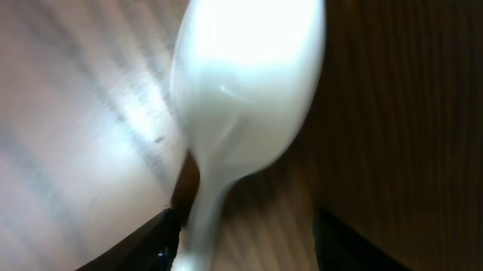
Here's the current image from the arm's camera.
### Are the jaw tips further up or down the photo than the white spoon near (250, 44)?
Down

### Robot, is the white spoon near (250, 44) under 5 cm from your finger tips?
No

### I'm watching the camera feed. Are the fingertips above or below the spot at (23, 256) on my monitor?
Above

